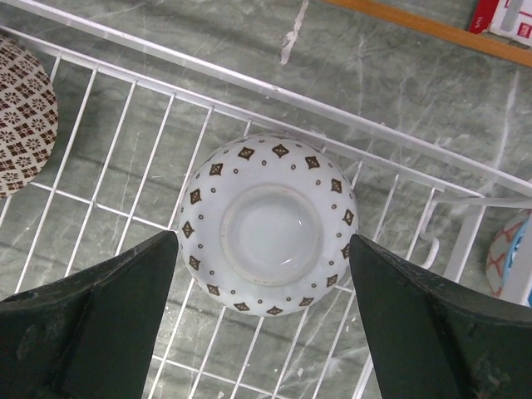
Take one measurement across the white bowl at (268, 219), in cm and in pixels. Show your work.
True size ≈ 9.8 cm
Edges: (244, 312), (290, 139)
Size in pixels = √((290 − 244)² + (312 − 139)²) = 179 px
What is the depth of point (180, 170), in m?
0.257
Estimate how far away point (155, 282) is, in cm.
12.4
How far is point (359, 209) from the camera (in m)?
0.261
